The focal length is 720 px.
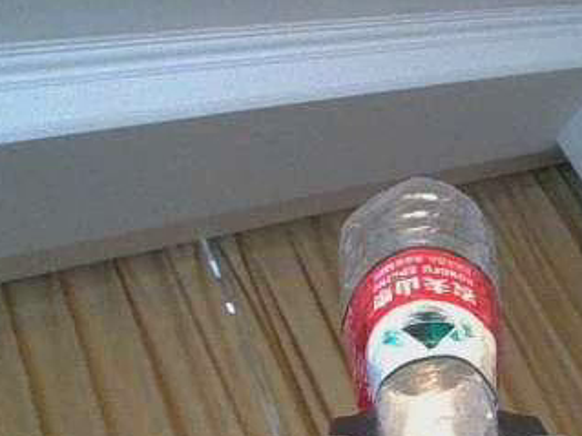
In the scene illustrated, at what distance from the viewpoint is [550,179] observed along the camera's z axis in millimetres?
3210

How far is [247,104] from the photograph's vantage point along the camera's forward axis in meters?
1.962

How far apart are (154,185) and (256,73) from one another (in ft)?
1.421

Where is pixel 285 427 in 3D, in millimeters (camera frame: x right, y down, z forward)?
(-16, 674, 2295)

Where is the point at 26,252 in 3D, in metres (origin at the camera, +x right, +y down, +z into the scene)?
(-0.759, 0.106, 2.219)

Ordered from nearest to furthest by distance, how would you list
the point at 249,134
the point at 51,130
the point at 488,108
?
the point at 51,130
the point at 249,134
the point at 488,108

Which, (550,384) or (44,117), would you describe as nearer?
(44,117)

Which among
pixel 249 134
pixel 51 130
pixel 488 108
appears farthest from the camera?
pixel 488 108

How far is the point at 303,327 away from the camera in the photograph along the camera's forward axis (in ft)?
8.376

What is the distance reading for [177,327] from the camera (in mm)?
2435

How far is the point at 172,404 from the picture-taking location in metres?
2.285

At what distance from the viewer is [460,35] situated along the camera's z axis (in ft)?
7.573

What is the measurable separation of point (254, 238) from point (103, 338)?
657 mm

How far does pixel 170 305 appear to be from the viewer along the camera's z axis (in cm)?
247.5

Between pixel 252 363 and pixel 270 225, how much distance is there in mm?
580

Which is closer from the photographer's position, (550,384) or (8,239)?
(8,239)

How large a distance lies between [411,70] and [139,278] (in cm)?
113.5

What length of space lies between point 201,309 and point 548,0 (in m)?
1.581

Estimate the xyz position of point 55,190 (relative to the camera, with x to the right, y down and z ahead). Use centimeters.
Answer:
(-60.3, -6.7, 198.6)

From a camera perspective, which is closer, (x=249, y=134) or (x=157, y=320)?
(x=249, y=134)

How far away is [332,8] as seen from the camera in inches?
82.70

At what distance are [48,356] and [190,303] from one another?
1.525 ft

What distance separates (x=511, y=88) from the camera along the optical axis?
2361mm
